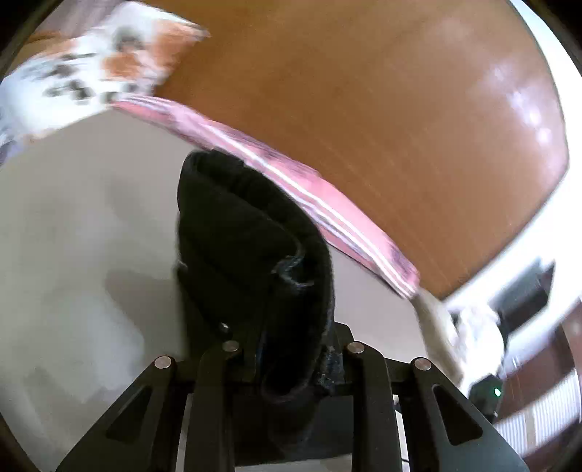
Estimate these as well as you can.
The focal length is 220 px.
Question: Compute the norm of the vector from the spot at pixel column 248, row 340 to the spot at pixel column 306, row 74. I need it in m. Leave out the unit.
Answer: 0.617

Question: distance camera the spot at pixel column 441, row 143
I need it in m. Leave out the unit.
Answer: 0.529

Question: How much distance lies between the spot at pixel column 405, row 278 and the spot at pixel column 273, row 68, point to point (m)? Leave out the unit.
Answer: 0.769

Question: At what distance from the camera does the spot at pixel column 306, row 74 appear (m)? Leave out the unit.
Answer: 0.462

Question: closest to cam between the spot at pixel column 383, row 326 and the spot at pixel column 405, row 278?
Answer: spot at pixel column 383, row 326

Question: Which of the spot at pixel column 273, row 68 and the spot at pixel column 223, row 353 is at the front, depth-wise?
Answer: spot at pixel column 223, row 353

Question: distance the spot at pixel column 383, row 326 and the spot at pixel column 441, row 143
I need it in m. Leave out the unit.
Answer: 0.585

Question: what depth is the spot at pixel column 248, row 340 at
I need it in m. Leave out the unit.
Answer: 0.077

